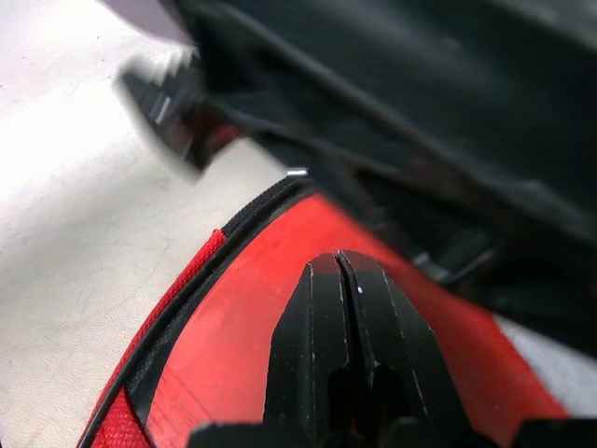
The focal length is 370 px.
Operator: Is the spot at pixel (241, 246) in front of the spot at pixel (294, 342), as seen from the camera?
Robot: no
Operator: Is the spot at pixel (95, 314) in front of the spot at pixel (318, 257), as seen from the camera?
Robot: no
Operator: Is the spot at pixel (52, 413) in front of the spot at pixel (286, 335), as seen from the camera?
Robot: no
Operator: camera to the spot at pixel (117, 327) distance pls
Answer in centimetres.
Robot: About 12.9 cm from the camera.
